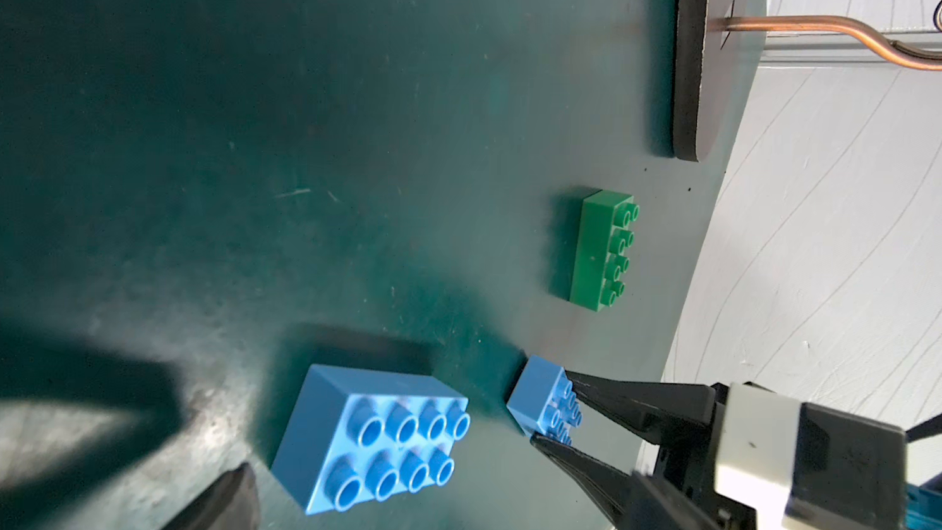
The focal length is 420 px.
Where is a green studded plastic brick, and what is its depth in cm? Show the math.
Location: (610, 209)
Edge pixels: (577, 245), (623, 254)
Size in pixels = √((623 - 577)² + (254 - 245)²) = 47 px
True size ≈ 2.5 cm
Distance = focal length × true size / size in pixels = 420 × 2.5 / 47 = 22.3 cm
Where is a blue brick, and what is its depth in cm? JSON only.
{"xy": [374, 427], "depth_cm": 11.8}
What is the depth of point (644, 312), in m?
0.435
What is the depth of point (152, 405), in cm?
9.0
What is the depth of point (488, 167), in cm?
16.1
